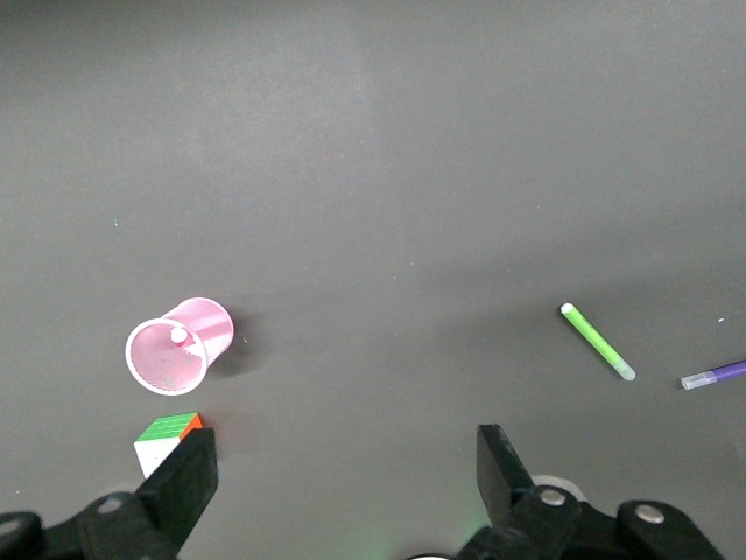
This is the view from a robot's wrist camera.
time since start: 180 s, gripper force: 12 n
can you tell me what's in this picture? a pink cup lying on its side, a puzzle cube, a green marker and a purple marker are spread out on a plain grey surface, with black robot gripper parts along the bottom edge.
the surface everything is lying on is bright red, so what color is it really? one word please grey
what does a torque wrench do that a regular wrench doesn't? it lets you tighten a bolt to a specific, set amount of torque.
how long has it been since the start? 180 seconds
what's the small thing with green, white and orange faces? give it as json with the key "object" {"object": "puzzle cube"}
Estimate how far the pink cup near [218, 323] sits to the left or right of the gripper tips. Report lengths in metres. For the pink cup near [218, 323]: 0.184m to the left.
